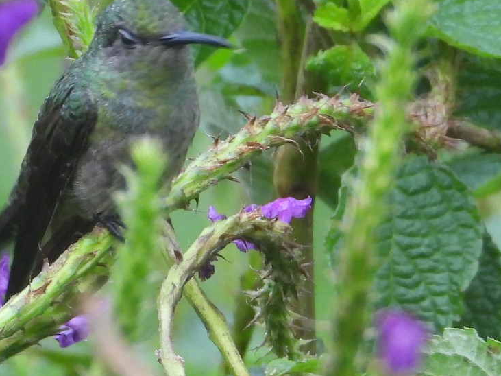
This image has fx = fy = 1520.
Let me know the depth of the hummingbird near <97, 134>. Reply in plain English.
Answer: The z-distance from the camera to the hummingbird near <97, 134> is 41 cm.
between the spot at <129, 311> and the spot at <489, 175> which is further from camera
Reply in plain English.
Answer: Comparing how far the spot at <129, 311> and the spot at <489, 175> are from the camera, the farther is the spot at <489, 175>.
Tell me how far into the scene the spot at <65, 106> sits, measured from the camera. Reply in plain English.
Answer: The spot at <65, 106> has a depth from the camera of 41 cm.
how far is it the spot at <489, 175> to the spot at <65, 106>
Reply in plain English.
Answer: The distance separating the spot at <489, 175> and the spot at <65, 106> is roughly 11 cm.
